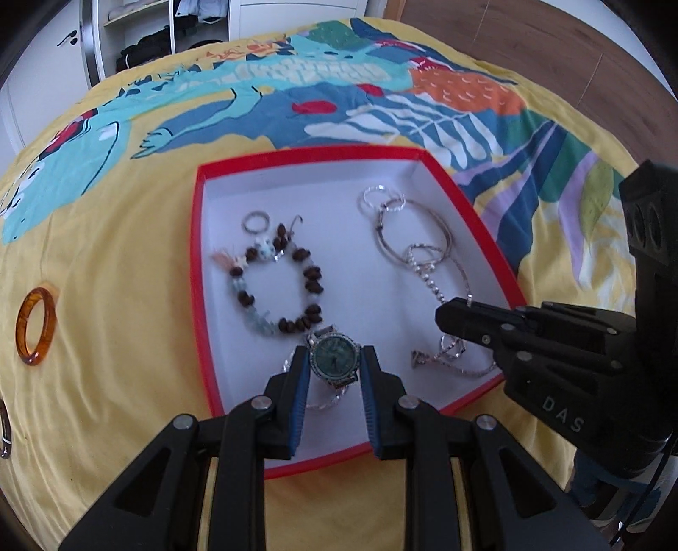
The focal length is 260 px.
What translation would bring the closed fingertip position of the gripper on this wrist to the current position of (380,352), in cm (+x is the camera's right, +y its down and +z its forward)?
(2.9, 0.7, 2.8)

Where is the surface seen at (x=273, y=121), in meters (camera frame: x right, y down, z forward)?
(-0.075, -0.199, 0.263)

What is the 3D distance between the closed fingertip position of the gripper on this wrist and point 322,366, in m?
0.02

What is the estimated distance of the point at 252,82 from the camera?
330mm

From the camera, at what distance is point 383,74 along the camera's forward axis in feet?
1.38

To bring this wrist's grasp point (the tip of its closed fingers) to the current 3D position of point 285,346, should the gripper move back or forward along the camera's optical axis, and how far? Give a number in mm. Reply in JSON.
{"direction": "forward", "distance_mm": 20}

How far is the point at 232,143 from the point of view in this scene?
0.23 metres

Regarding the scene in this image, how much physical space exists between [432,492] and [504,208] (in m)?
0.27

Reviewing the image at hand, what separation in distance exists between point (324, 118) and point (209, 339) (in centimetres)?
29.3

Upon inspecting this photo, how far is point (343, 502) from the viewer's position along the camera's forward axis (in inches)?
4.25

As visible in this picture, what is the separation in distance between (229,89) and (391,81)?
31.7 cm

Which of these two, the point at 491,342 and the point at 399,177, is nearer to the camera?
the point at 491,342

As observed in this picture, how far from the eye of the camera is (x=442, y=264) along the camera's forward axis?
0.651 ft

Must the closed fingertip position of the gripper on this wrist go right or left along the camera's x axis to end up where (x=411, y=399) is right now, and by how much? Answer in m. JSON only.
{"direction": "right", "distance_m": 0.026}

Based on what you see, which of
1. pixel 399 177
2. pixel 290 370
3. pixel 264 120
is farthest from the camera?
pixel 264 120

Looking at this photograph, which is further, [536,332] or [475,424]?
[536,332]

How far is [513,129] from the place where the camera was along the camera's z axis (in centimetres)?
31.0

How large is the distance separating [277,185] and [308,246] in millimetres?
67

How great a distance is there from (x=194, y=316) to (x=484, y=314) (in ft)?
0.49

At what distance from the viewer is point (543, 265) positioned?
0.669 ft

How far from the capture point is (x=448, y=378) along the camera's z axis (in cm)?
15.7

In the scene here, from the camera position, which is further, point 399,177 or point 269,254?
point 399,177

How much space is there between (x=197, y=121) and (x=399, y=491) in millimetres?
427

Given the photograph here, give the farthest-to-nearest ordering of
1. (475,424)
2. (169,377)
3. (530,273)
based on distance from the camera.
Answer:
(530,273), (169,377), (475,424)

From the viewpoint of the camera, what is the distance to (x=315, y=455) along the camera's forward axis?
12.3 cm

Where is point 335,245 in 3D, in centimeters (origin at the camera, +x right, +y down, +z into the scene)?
(0.0, -3.0, 19.0)

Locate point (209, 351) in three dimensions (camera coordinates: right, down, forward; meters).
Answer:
(-0.066, 0.034, 0.121)
